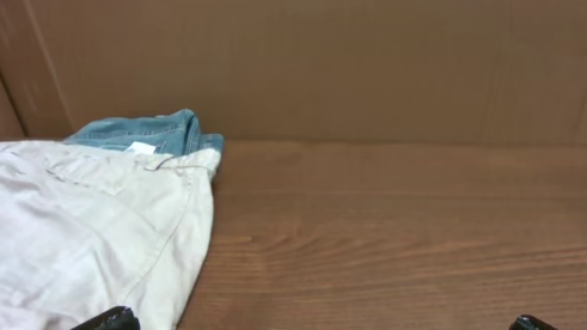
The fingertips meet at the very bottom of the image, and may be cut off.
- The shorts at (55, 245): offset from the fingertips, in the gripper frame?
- Left: 236 mm, down: 118 mm, forward: 210 mm
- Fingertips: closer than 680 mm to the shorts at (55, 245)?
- Yes
